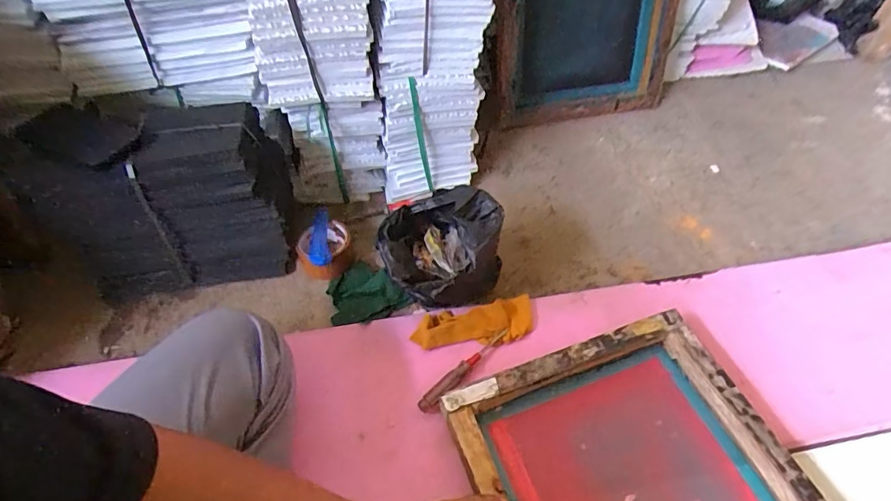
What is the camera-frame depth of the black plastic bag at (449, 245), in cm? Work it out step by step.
Opposite edges: (375, 245), (498, 245)
True size across the view ≈ 18.8 cm
Apparent size = 498 - 375 = 123 px
Focal length ≈ 490 px
Depth = focal length * true size / apparent size = 490 * 18.8 / 123 = 74.9 cm
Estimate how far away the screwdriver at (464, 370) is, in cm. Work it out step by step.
Opposite edges: (422, 412), (501, 333)
True size across the view ≈ 15.8 cm
Apparent size = sqrt((501 - 422)^2 + (412 - 333)^2) = 112 px
Depth = focal length * true size / apparent size = 490 * 15.8 / 112 = 69.1 cm
